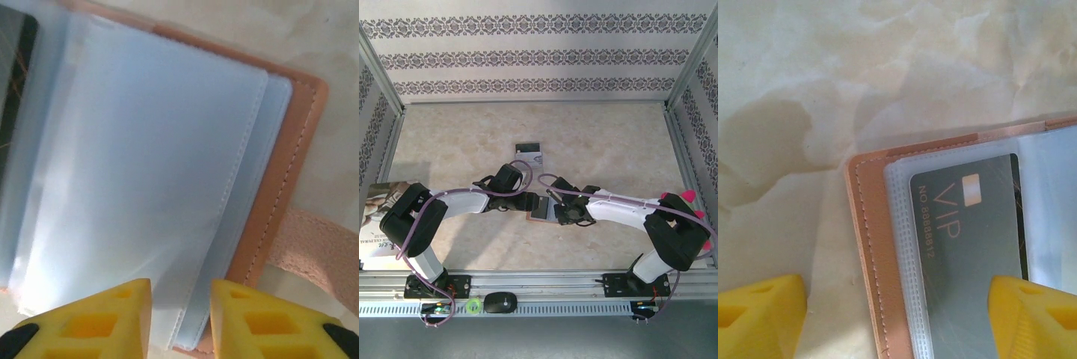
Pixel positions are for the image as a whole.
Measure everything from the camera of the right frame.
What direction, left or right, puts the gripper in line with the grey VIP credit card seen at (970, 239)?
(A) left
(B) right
(B)
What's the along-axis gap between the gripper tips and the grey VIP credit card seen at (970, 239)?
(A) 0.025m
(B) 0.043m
(A)
